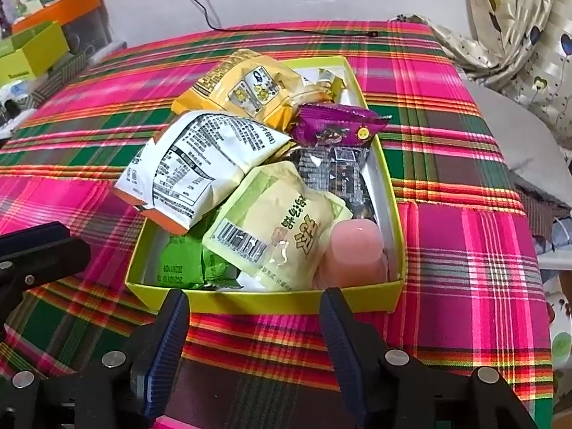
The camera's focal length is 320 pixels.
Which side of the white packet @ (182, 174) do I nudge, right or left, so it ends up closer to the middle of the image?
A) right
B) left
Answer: B
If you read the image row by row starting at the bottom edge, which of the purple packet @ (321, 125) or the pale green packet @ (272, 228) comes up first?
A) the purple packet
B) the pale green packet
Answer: B
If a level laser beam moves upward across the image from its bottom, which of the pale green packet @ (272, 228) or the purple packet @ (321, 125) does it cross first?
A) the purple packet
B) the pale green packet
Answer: B
